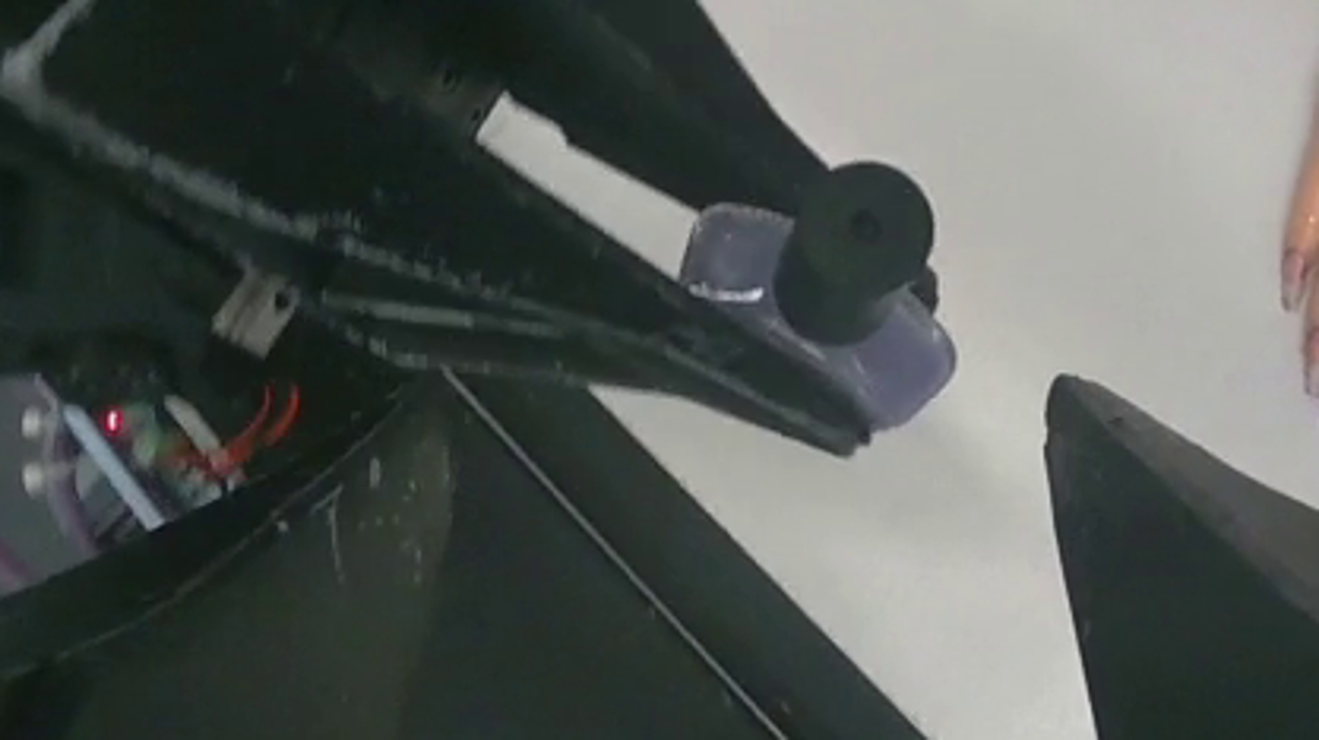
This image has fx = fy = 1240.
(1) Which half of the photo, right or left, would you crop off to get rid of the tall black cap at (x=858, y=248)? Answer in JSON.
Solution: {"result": "right"}
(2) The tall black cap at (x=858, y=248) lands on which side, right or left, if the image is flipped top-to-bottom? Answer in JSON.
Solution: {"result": "right"}
